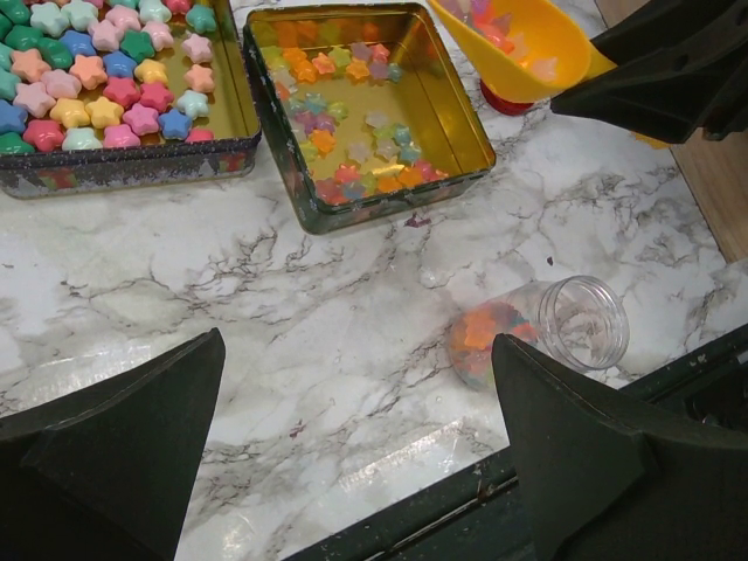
Determine how far the end effector tips are from the jar at 573,318. I need it in mm. Number only.
188

Does the gold tin at 429,102 sit on the left-hand side of the gripper in this picture?
Nope.

Distance from the jaw tips to the gold tin at 429,102 along the approach axis, in mm? Number only.
336

Which way is the scoop at 549,29 from the gripper, left or right?
right

Measured only along the gripper's pointing direction, how far away from the fingertips is the scoop at 549,29, in mm? Number only.
212

